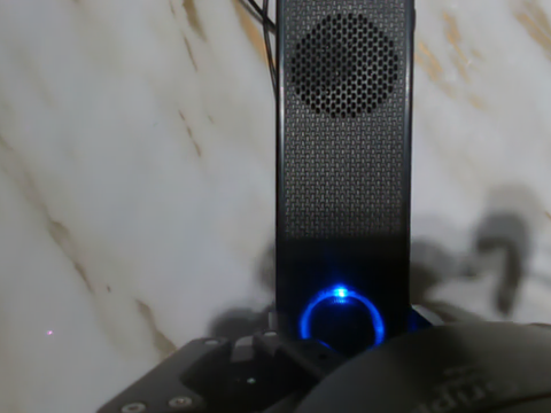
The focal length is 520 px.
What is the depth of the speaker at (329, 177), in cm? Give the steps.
Actual span ≈ 5.8 cm
Edge pixels: (277, 177), (410, 177)
Span in the image = 410 − 277 = 133 px
Distance = focal length × actual span / span in the image = 520 × 5.8 / 133 = 22.7 cm
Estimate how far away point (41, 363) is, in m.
0.312
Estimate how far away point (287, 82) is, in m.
0.230
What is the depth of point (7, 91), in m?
0.305
